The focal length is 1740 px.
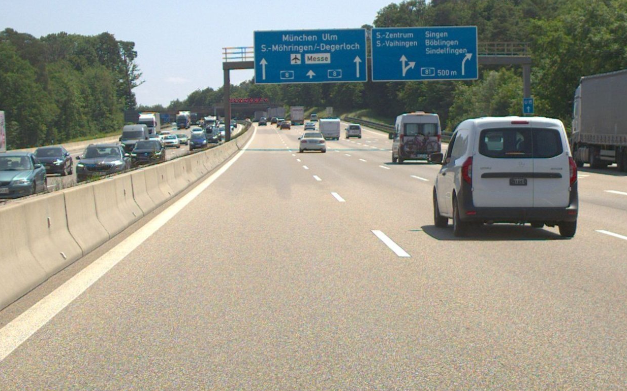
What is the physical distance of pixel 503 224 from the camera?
79.4 feet

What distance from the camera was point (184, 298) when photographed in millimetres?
16253

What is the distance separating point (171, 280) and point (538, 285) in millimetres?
3805

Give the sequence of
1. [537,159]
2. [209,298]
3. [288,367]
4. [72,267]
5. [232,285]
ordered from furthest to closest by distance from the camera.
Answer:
[537,159]
[72,267]
[232,285]
[209,298]
[288,367]

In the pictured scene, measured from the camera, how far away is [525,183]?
24.0 m

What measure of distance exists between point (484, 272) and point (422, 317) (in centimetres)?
471

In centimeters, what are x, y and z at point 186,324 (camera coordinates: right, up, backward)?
(-103, -103, -1403)

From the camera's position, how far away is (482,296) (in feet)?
54.0

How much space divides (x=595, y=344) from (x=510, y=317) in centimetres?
187

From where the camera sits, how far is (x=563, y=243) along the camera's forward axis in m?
24.4

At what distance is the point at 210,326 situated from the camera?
45.7ft

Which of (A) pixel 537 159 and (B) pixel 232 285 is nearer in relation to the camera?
(B) pixel 232 285

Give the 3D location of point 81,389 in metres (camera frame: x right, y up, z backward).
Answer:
(-1.39, -1.16, -10.45)

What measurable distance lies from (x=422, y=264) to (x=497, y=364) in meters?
8.45

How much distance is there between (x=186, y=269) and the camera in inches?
777

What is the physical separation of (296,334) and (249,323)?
0.80 m

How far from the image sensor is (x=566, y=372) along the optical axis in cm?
1132

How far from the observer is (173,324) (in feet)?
46.0

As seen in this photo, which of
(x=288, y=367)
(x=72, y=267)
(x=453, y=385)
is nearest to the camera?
(x=453, y=385)

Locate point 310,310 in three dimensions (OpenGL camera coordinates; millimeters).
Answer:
(-28, -997, -15172)

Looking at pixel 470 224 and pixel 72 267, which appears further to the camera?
pixel 470 224

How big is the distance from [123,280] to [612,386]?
27.5 feet
